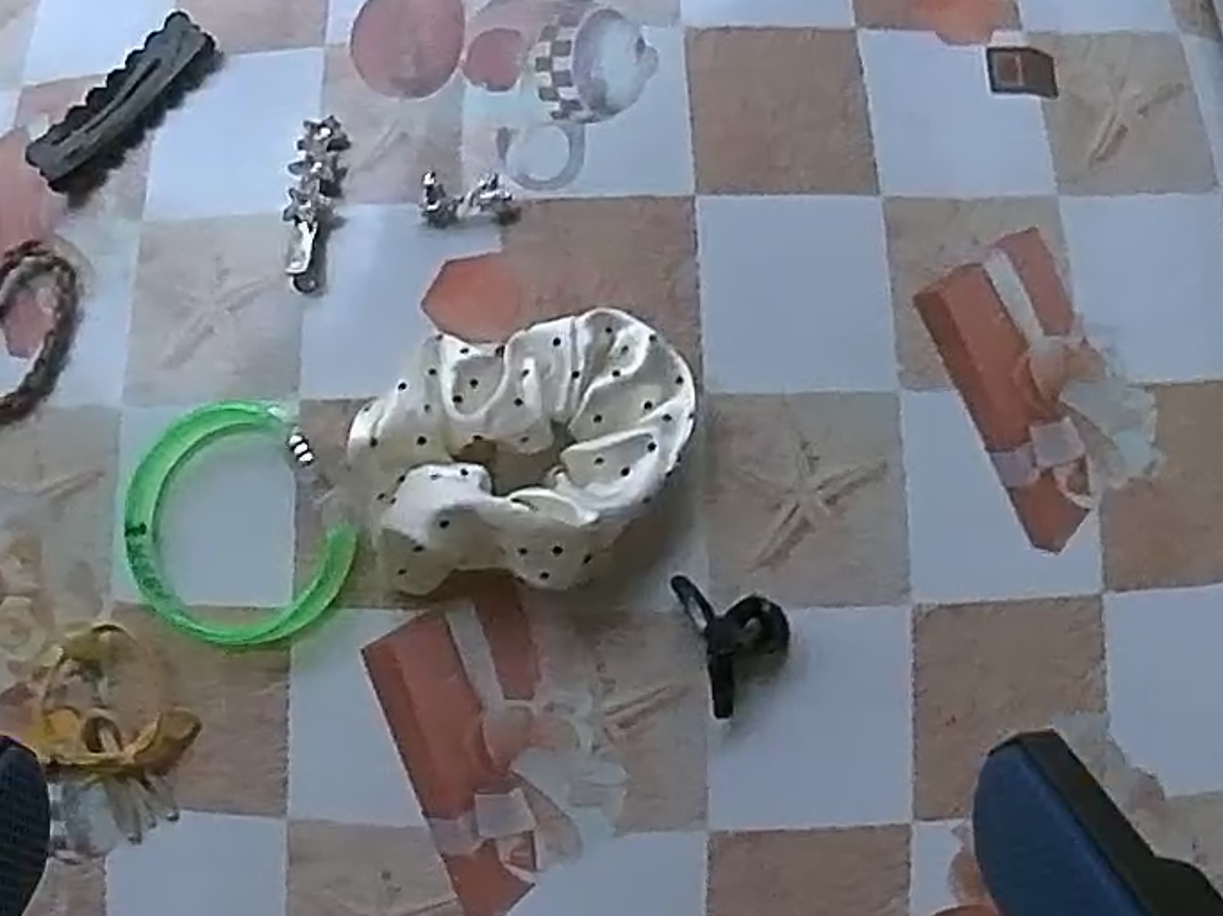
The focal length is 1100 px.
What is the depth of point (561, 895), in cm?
30.9
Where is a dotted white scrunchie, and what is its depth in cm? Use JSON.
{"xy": [520, 450], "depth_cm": 31.9}
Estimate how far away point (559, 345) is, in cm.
32.1
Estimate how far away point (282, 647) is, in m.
0.335
